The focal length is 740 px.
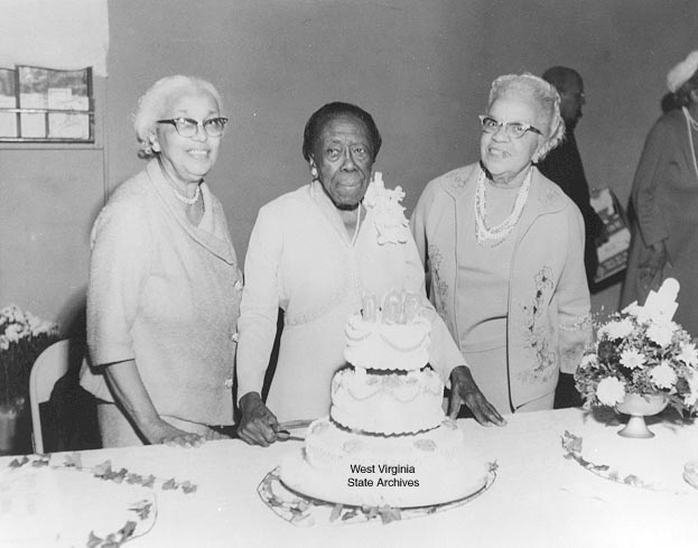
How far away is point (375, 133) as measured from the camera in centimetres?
277

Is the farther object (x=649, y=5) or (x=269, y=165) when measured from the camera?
(x=649, y=5)

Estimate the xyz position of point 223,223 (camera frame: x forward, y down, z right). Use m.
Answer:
(2.85, -0.19, -0.48)

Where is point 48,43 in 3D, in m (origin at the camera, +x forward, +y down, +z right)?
(3.57, -1.11, -1.44)

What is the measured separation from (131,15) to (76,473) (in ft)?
8.25

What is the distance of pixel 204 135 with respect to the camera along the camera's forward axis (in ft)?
8.97

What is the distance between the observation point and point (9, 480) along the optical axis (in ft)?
6.95

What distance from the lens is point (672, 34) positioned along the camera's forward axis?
196 inches

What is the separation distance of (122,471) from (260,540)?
0.56 metres

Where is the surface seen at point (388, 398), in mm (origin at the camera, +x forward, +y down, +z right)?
(1968, 329, 104)

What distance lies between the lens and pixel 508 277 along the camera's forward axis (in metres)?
3.18

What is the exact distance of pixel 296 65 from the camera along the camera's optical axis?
165 inches

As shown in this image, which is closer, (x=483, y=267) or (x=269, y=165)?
(x=483, y=267)

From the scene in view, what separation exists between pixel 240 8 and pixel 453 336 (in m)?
2.14

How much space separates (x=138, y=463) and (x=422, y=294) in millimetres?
1245

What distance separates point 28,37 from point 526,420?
9.35 feet

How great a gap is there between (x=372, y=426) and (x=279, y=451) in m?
0.44

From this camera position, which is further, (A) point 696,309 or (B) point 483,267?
(A) point 696,309

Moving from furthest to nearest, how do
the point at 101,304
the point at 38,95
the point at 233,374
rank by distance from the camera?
the point at 38,95, the point at 233,374, the point at 101,304

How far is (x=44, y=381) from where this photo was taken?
9.33 ft

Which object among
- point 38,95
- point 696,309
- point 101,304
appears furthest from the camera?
point 696,309

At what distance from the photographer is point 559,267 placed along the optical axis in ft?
10.5

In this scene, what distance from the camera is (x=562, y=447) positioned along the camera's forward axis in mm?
2377
